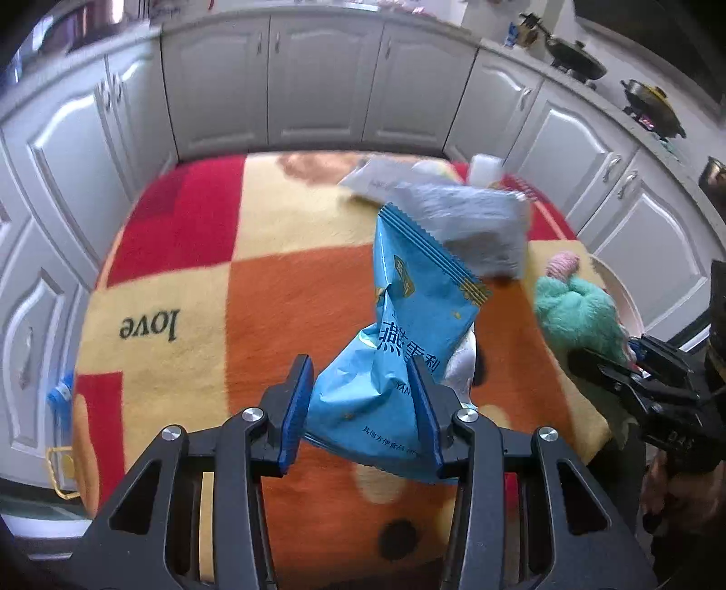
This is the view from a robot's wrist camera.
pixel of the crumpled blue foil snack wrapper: (409, 327)
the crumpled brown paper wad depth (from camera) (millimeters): no crumpled brown paper wad in view
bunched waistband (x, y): bunched waistband not found
